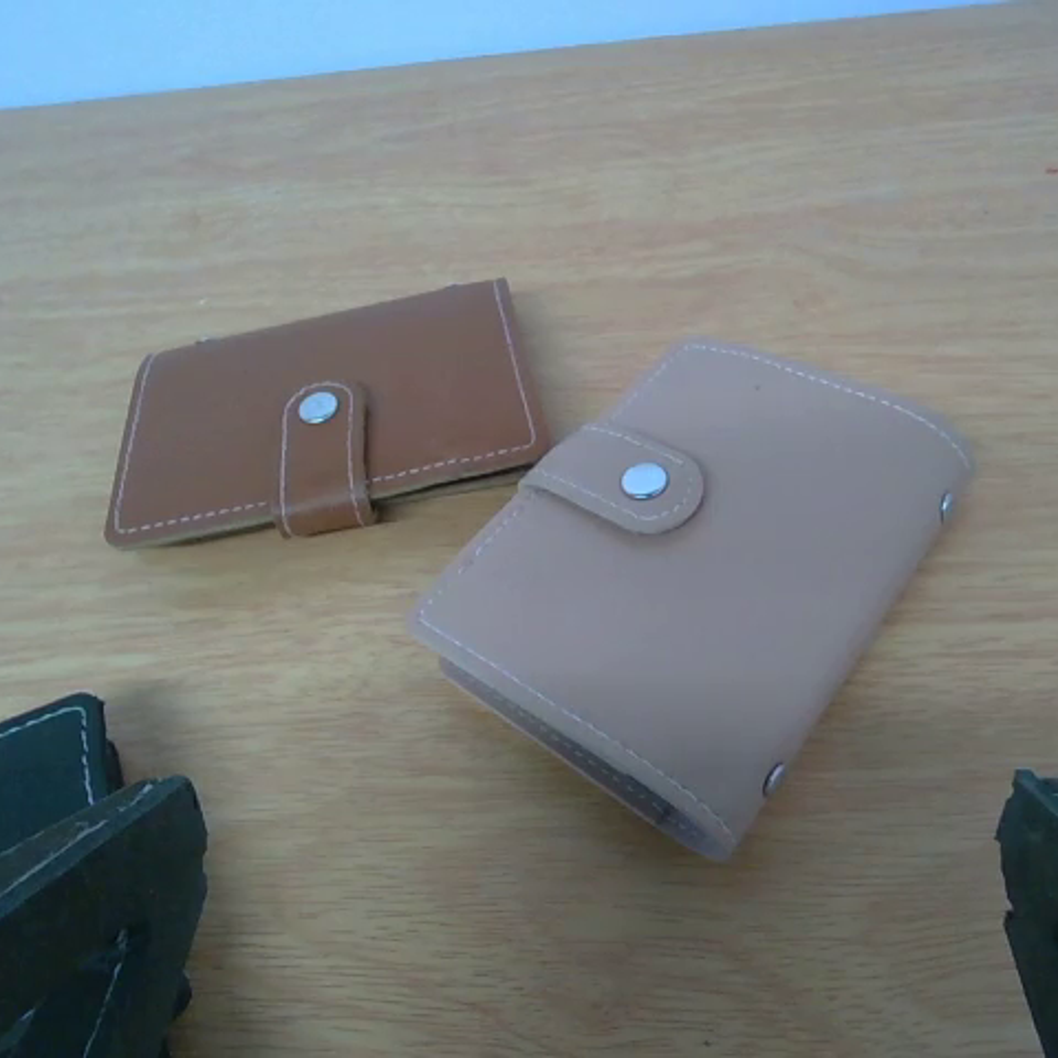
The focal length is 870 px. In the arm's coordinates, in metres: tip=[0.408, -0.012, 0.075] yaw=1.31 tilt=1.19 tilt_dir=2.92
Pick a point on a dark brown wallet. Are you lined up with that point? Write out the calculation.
Dark brown wallet: pixel (298, 424)
Where the gripper would land if lowered vertically: (635, 984)
Gap right in the image ≈ -0.077 m
Gap up in the image ≈ 0.119 m
Image right, in the arm's axes = (cos(yaw), sin(yaw)) = (cos(1.31), sin(1.31)) = (0.258, 0.966)
Image up, in the arm's axes = (-sin(yaw), cos(yaw)) = (-0.966, 0.258)
Move = gap right × image right + gap up × image up = -0.077 × (0.258, 0.966) + 0.119 × (-0.966, 0.258) = (-0.135, -0.044) m
New position = tip + move = (0.408, -0.012) + (-0.135, -0.044) = (0.273, -0.056) m
Distance to move = √((-0.135)² + (-0.044)²) = 0.142 m
Lined up (within 0.02 m)? 0.142 ≥ 0.02, so no
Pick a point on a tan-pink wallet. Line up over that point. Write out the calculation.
Tan-pink wallet: pixel (684, 578)
Where the gripper would land if lowered vertically: (635, 984)
Gap right in the image ≈ 0.013 m
Gap up in the image ≈ 0.069 m
Image right, in the arm's axes = (cos(yaw), sin(yaw)) = (cos(1.31), sin(1.31)) = (0.258, 0.966)
Image up, in the arm's axes = (-sin(yaw), cos(yaw)) = (-0.966, 0.258)
Move = gap right × image right + gap up × image up = 0.013 × (0.258, 0.966) + 0.069 × (-0.966, 0.258) = (-0.063, 0.030) m
New position = tip + move = (0.408, -0.012) + (-0.063, 0.030) = (0.345, 0.018) m
Distance to move = √((-0.063)² + 0.030²) = 0.070 m
Lined up before the move (within 0.02 m)? 0.070 ≥ 0.02, so no
